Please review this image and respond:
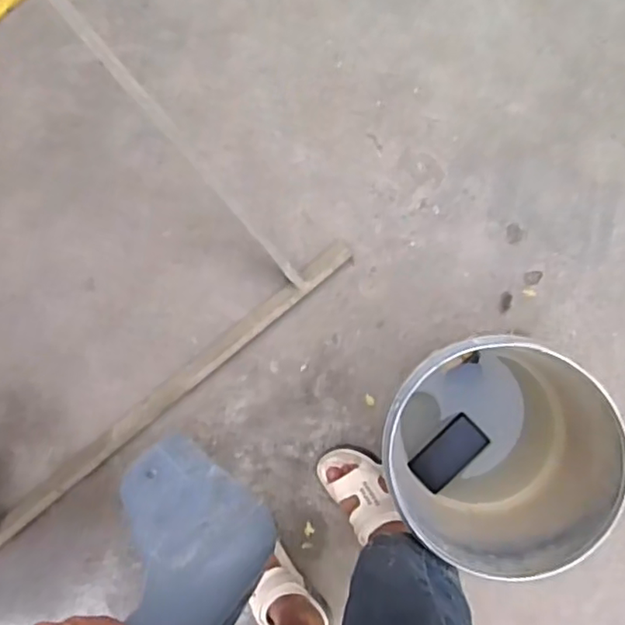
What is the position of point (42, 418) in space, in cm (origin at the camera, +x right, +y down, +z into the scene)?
(-51.9, 20.2, 117.9)

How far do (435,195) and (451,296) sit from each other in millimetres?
193

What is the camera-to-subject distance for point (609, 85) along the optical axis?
1.086 meters

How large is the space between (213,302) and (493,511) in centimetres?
60.6

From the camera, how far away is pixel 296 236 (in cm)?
115.6

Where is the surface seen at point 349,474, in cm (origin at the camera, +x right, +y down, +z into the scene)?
(6.7, 28.8, 108.1)

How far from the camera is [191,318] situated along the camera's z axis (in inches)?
45.42

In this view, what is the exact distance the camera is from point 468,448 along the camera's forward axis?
1008 millimetres

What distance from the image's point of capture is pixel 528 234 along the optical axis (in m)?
1.095

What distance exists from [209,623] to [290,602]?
0.548 m

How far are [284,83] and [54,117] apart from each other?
1.544 ft

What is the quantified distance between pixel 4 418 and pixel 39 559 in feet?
0.905

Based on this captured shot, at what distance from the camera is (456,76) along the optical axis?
1120mm

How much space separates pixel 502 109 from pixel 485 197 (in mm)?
172

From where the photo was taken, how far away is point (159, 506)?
1.844 ft

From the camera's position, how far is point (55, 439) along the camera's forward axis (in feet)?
3.868

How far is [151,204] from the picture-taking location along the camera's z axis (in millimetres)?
1176

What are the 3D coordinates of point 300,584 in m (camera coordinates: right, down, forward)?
(-0.020, 0.484, 1.097)
